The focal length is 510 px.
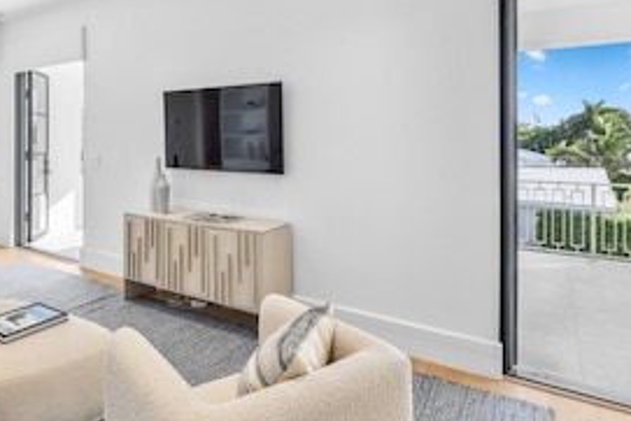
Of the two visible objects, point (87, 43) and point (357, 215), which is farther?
point (87, 43)

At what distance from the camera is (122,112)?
4.44 meters

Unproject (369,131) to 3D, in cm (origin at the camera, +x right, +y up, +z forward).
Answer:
(30, 54, 332)

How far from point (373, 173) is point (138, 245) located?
1945 mm

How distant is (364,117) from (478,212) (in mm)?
870

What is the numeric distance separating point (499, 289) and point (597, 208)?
4.25m

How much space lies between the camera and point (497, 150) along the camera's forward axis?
2972 millimetres

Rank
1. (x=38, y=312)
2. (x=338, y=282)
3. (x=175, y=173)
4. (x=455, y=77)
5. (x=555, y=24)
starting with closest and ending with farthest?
(x=38, y=312), (x=455, y=77), (x=338, y=282), (x=175, y=173), (x=555, y=24)

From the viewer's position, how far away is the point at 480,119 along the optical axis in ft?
9.80

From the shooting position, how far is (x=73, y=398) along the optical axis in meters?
2.22

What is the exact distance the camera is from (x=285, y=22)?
3522 millimetres

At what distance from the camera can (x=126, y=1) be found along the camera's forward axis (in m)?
4.27

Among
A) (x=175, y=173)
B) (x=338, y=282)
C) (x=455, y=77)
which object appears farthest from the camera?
(x=175, y=173)

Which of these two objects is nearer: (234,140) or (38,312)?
(38,312)

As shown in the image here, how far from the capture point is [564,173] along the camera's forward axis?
6895 millimetres

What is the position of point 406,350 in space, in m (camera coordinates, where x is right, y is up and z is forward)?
(0.48, -0.79, 3.37)

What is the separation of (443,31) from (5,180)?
5.09 m

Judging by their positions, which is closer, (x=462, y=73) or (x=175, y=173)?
(x=462, y=73)

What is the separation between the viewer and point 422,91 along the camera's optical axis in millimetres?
3120

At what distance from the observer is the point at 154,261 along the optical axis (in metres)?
3.90

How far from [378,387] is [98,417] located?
4.94 ft

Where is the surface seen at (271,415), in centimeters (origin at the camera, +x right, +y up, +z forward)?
(-12, -46, 128)

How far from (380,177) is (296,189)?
63cm
